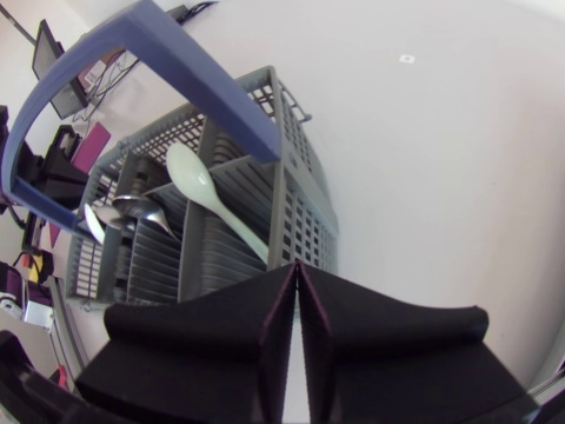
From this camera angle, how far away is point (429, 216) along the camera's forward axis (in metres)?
0.191

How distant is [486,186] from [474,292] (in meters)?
0.089

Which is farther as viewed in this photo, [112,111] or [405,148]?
[112,111]

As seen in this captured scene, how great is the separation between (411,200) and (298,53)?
11.20 inches

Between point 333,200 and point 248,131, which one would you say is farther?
point 333,200

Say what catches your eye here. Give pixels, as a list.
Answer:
- pale green plastic spoon (211,190)

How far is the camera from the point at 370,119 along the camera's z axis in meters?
0.250

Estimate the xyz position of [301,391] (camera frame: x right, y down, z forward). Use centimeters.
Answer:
(1.3, 14.4, 17.9)

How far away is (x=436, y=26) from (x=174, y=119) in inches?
14.23

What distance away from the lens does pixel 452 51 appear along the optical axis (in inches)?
9.33

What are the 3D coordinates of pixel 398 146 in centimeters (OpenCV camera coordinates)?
(10.7, -6.0, 22.5)

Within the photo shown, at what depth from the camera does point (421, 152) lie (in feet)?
0.697

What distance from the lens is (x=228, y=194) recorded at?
0.173 m

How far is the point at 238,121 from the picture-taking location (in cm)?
11.6

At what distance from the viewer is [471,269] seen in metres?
0.160

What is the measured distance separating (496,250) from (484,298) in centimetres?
3.8

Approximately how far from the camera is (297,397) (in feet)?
0.585

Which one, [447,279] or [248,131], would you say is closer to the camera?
[248,131]
